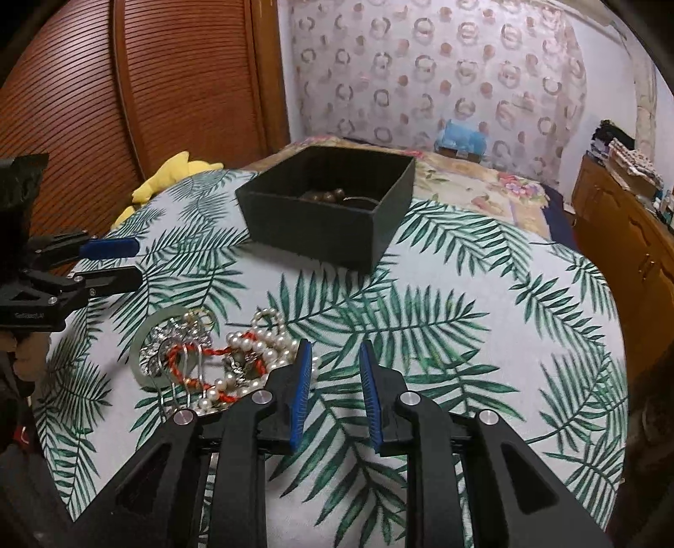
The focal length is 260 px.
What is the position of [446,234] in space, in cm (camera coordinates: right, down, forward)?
(10.7, -4.9, 23.3)

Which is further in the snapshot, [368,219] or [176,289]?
[176,289]

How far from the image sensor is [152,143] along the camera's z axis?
2.283ft

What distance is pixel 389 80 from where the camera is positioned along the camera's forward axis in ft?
4.839

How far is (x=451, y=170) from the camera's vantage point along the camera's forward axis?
105.9 cm

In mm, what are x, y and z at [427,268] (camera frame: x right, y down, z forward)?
(75, -13, 203)

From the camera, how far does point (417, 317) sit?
0.171 m

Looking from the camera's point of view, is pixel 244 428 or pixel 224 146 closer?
pixel 244 428

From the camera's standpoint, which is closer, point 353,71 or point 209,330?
point 209,330

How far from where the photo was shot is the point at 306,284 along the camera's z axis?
20.1 centimetres

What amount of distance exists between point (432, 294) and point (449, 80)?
197.6cm

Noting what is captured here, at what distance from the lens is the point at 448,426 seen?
0.212 feet

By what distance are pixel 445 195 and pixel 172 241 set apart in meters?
0.918

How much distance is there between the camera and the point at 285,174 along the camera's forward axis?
256mm

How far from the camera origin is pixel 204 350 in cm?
15.4

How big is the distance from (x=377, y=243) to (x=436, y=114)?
6.408 feet

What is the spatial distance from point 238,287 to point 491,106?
2.038 m

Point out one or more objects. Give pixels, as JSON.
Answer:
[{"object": "red cord", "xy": [172, 360]}, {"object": "pearl strand", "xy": [257, 350]}]
